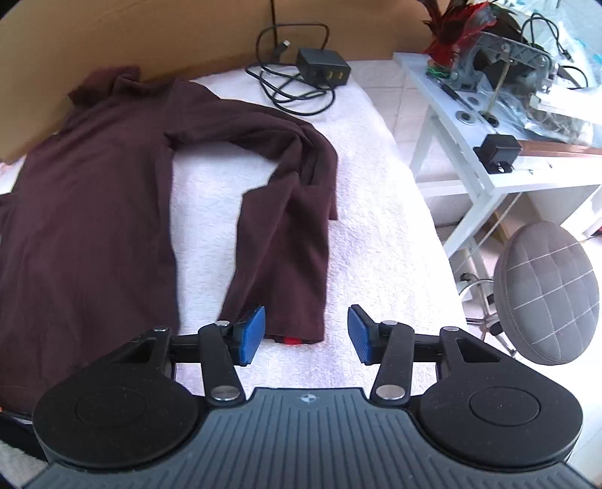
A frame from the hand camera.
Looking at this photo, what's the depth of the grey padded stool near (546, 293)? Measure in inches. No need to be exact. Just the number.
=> 14
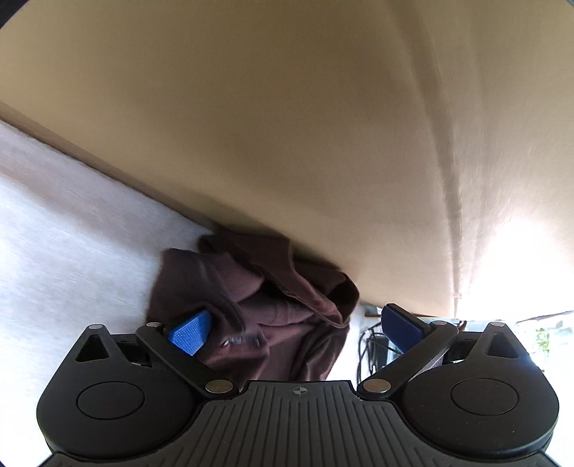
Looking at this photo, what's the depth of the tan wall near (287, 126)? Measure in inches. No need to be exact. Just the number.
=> 3
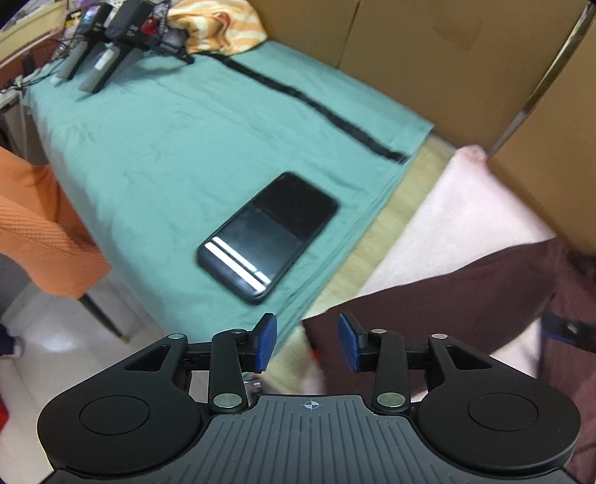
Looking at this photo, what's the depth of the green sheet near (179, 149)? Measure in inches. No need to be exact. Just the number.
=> 11
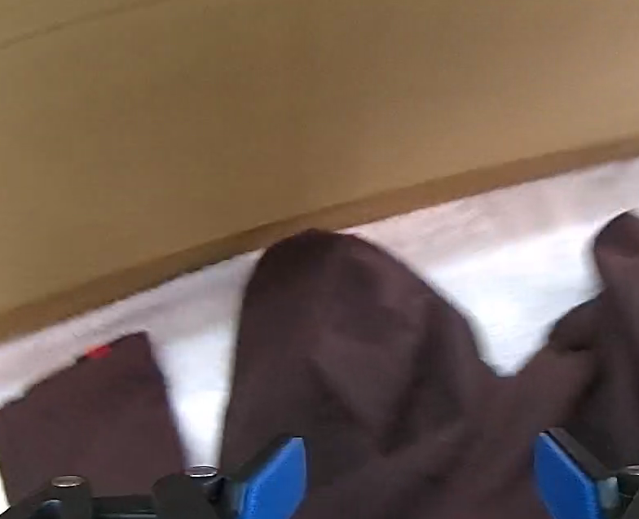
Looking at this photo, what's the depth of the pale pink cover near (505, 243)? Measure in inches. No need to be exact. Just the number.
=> 12
